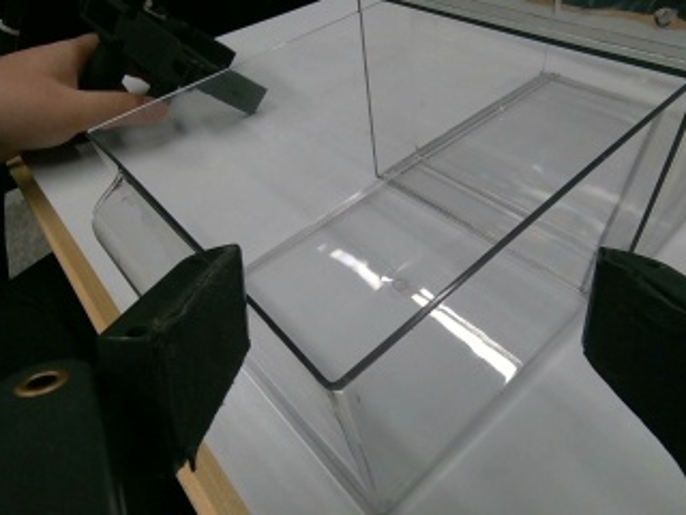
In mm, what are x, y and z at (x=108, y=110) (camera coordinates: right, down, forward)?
(-159, -100, 328)

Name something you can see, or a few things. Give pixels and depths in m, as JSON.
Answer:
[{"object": "box", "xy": [374, 322], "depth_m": 0.218}]

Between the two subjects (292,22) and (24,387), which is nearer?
(24,387)

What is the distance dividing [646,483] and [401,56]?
0.212m

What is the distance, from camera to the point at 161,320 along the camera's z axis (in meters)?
0.068

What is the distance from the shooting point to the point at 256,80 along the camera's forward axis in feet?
0.704

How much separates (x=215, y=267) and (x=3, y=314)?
317mm

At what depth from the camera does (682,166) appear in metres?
0.164

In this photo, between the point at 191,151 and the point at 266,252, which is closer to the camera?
the point at 191,151

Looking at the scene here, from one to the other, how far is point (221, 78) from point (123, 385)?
16.7 centimetres

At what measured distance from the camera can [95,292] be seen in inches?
10.39

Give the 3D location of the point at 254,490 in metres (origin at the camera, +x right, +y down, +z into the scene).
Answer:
(-0.032, 0.086, 0.173)

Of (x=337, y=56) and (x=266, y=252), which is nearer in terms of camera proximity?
(x=337, y=56)

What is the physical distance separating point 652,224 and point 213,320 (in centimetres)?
17.6

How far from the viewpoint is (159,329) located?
67 mm

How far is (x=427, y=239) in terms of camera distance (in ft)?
0.824

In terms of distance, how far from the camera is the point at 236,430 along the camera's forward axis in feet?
0.625

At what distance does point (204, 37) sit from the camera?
406 millimetres
